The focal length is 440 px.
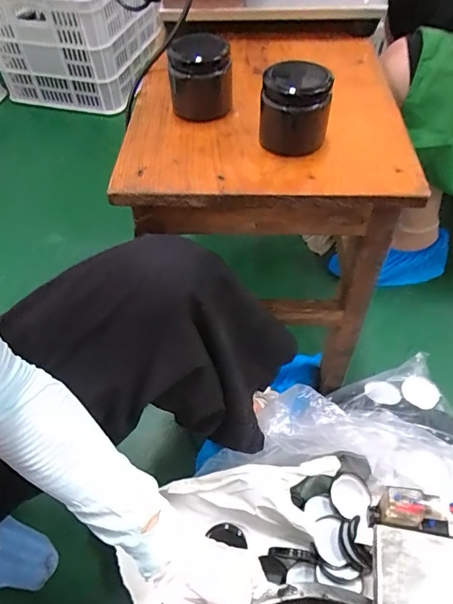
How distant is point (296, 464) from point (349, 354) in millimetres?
178

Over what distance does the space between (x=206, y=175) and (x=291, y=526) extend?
0.459 m

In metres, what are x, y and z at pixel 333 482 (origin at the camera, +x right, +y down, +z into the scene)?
(0.164, 0.276, 0.671)

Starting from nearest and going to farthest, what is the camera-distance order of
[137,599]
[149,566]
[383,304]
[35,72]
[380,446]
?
[149,566] < [137,599] < [380,446] < [383,304] < [35,72]

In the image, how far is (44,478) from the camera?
362 millimetres

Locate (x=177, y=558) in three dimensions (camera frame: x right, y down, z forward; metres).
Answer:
(-0.041, 0.215, 0.367)

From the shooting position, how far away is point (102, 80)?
128.9 cm

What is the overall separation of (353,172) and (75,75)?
118.8 centimetres

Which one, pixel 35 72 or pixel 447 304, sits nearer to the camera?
pixel 447 304

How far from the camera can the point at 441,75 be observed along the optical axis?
0.610 meters

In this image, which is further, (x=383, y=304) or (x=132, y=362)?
(x=383, y=304)

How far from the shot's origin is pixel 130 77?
1390 millimetres

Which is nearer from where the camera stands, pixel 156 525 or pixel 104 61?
pixel 156 525

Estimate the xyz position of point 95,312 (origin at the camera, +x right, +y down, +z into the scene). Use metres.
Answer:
(-0.116, 0.010, 0.388)

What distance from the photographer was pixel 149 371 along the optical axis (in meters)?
0.393

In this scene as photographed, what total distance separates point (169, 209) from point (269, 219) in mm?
100

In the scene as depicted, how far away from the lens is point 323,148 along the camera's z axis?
1.448 feet

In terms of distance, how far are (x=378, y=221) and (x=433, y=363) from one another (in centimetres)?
59.4

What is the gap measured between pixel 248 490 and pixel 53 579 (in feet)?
1.043

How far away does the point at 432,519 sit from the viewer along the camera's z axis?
354 millimetres

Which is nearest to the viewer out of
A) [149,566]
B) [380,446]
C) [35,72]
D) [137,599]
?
[149,566]

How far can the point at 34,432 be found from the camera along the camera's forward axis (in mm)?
357

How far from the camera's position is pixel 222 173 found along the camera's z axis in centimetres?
42.2
